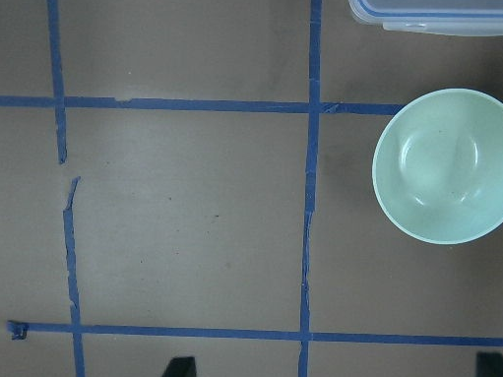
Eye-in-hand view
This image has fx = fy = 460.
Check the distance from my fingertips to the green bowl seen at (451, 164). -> Around 324 millimeters, I'd say.
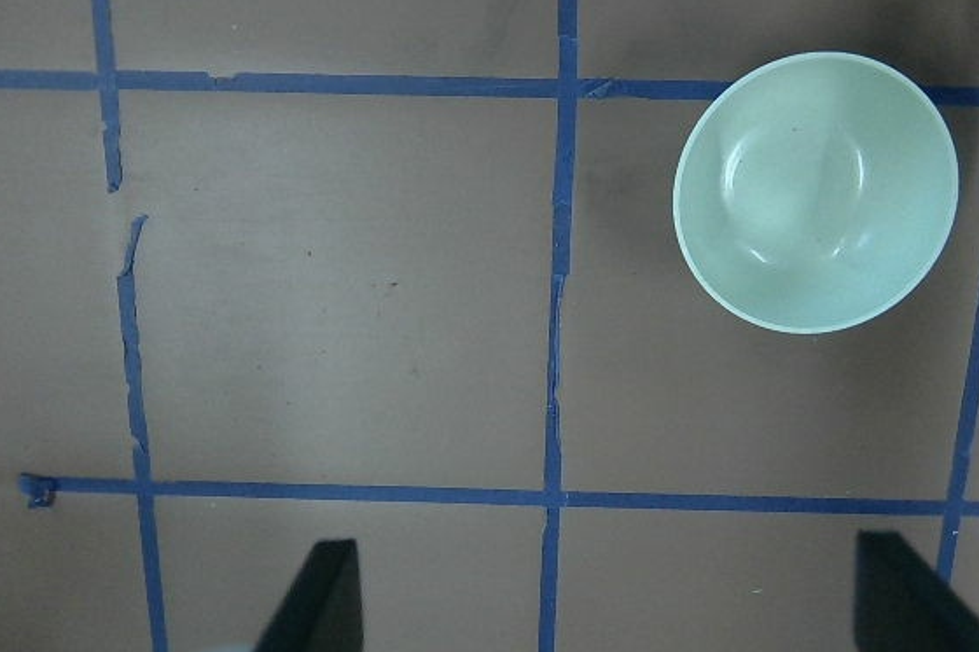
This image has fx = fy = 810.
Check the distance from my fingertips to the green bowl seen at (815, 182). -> Around 320 millimeters, I'd say.
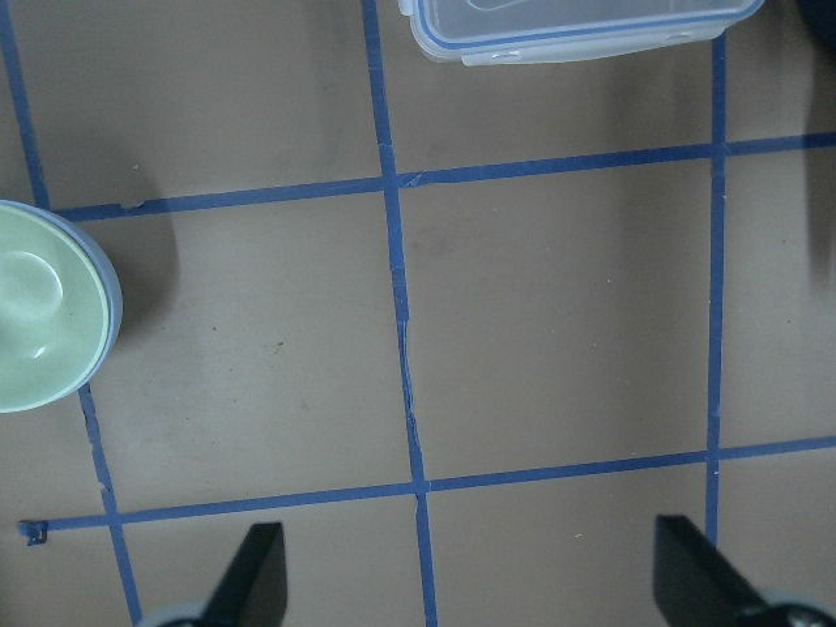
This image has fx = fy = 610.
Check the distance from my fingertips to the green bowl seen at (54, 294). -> Around 386 millimeters, I'd say.
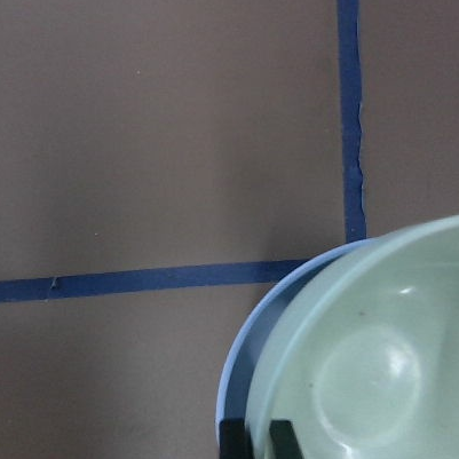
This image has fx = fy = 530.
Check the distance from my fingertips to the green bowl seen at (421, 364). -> Around 71 millimeters, I'd say.
